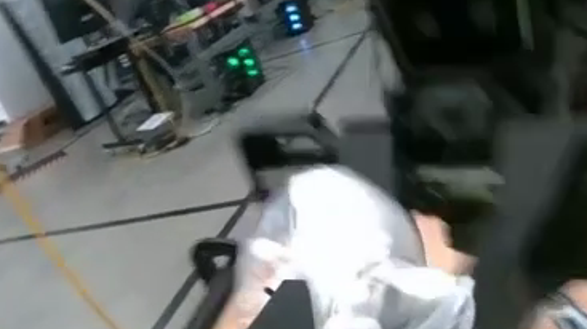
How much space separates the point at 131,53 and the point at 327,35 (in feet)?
7.430

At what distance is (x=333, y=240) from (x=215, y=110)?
5062mm

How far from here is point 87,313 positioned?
100.14 inches

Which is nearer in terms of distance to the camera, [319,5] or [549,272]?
[549,272]

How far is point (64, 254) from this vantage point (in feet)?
11.048

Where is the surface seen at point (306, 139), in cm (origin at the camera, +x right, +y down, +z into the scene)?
(0.5, -0.9, 20.3)

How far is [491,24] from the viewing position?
0.553 ft

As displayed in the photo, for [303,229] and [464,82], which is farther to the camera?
[464,82]

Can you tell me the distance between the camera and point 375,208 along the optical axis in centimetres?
10.5

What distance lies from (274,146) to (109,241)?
334.3cm

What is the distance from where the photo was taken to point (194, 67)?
16.355 feet

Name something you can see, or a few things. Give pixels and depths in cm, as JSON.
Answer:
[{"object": "packet", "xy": [360, 285], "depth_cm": 8.7}]

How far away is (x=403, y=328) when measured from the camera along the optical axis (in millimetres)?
75

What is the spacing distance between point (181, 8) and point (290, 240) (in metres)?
5.540

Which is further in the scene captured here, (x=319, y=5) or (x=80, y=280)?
(x=319, y=5)

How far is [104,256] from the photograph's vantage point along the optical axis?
3.103 meters

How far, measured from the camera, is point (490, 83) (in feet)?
0.593

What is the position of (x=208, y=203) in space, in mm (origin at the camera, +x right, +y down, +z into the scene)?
(-532, 249, 3241)
